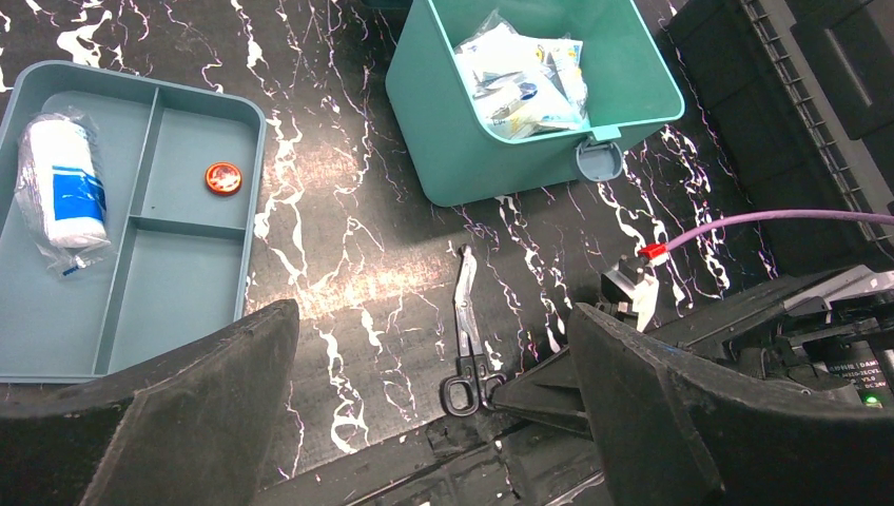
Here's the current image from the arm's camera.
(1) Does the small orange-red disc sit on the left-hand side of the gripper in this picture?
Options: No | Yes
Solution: Yes
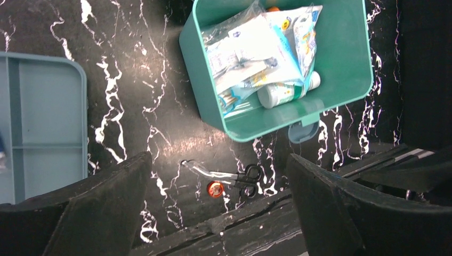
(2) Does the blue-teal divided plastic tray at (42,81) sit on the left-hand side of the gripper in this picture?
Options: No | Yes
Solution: Yes
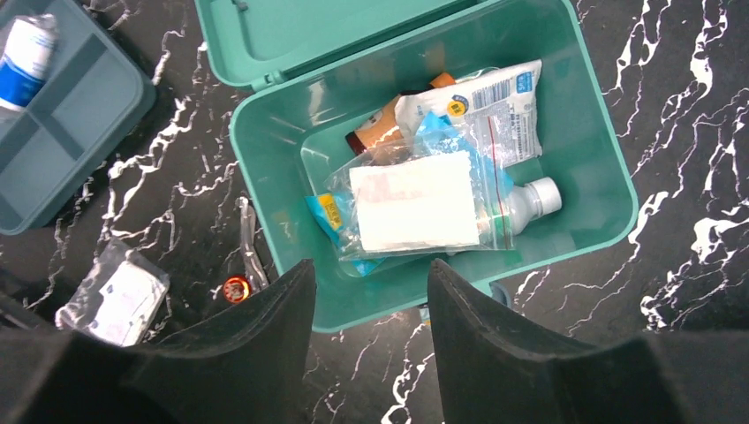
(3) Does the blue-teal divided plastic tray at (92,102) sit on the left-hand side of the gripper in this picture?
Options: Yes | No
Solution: Yes
